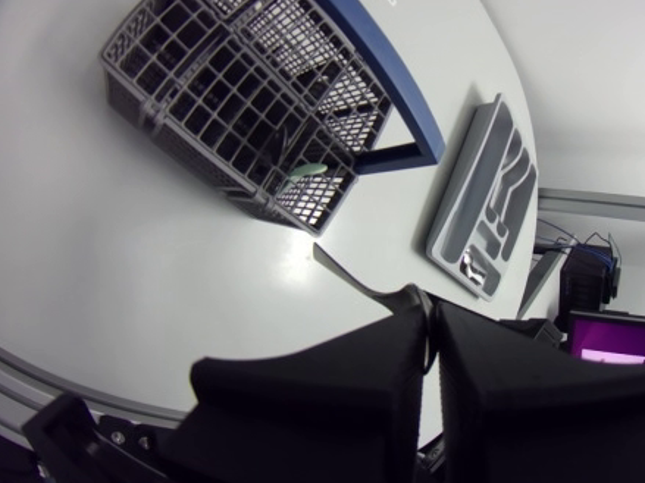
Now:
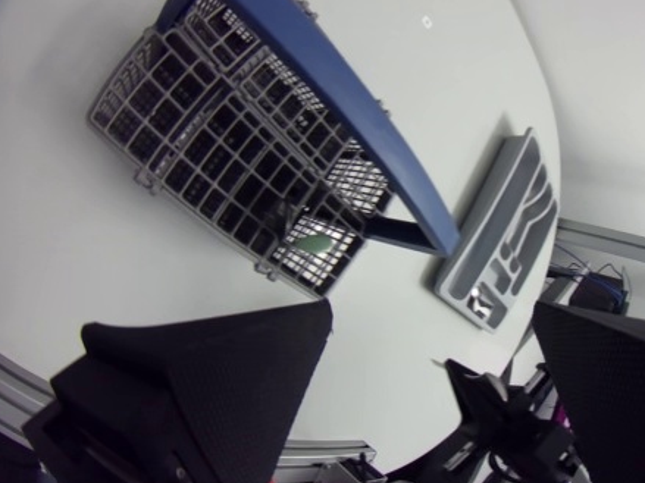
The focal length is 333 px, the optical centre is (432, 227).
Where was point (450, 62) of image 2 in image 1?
[417, 35]
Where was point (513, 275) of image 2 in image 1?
[502, 239]
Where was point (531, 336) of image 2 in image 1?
[528, 307]
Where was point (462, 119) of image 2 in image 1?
[433, 88]
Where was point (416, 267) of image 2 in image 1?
[406, 230]
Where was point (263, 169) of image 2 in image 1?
[259, 103]
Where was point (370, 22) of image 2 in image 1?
hidden
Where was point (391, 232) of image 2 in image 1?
[382, 157]
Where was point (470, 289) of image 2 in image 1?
[462, 254]
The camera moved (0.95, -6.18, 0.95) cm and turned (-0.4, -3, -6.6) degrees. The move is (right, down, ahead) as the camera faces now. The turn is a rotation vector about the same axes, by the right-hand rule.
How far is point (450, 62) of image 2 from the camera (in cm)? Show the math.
Match in image 1: (417, 35)
Lens distortion: too large to triangulate
Depth by eye ≈ 47.3 cm
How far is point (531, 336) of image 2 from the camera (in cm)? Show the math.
Match in image 1: (528, 307)
Lens distortion: too large to triangulate
Depth by eye ≈ 104.2 cm
